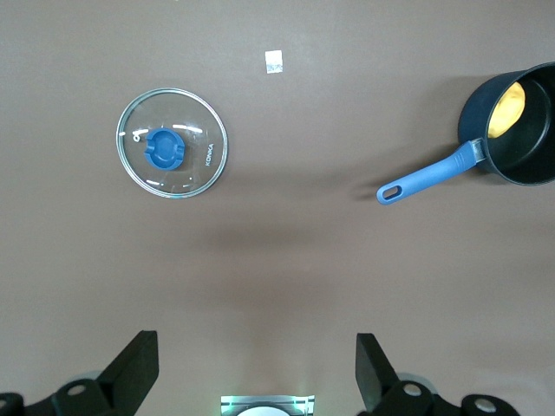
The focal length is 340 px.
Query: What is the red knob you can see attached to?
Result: The knob is blue, not red, and it is attached to a round glass lid.
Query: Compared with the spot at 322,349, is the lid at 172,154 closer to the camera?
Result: yes
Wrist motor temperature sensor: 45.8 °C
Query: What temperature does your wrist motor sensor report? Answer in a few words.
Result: 45.8 °C
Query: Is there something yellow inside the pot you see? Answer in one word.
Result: Yes
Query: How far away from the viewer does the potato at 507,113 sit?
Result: That's 50.0 centimetres.
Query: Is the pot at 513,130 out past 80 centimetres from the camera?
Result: no
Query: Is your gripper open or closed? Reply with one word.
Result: Open
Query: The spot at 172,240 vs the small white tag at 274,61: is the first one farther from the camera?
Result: yes
